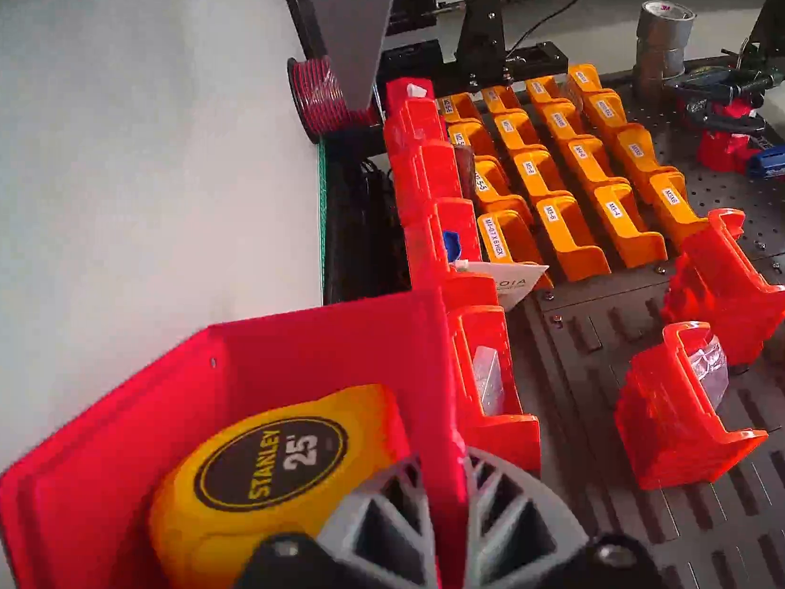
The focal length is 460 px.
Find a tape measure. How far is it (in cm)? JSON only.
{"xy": [278, 470], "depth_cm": 12.1}
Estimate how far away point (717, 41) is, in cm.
106.3
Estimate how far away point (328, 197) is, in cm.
52.4
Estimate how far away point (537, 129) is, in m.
0.762
